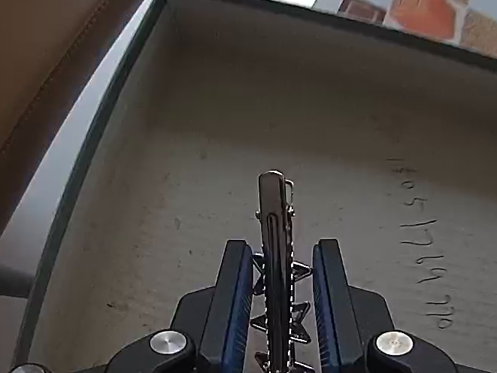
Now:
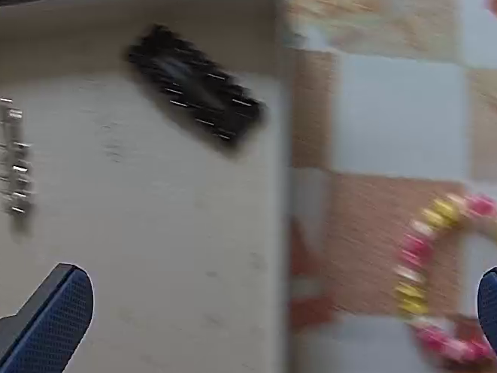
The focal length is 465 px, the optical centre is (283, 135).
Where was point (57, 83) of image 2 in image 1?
[369, 175]
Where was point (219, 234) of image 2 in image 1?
out of view
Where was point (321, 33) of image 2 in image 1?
out of view
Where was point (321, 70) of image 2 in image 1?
out of view
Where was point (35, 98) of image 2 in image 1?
[326, 189]
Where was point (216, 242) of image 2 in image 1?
out of view
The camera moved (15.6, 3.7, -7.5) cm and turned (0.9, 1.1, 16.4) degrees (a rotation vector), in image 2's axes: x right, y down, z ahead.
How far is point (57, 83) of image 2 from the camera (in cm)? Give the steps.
In image 1: (369, 175)
Lens distortion: too large to triangulate
Depth ≈ 23.6 cm
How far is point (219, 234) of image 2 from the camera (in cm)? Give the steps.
In image 1: out of view, so can't triangulate
Depth ≈ 20.2 cm
